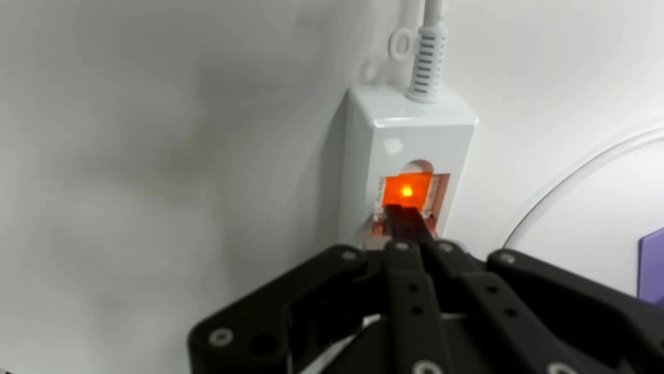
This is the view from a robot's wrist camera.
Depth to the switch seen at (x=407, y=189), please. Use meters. 0.174 meters
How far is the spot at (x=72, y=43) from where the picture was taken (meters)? 0.150 meters
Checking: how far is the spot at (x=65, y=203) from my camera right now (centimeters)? 19.1 centimeters
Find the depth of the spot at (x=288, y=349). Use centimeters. 8.9 centimeters
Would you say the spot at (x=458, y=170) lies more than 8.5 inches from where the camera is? no
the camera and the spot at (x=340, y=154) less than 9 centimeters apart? no
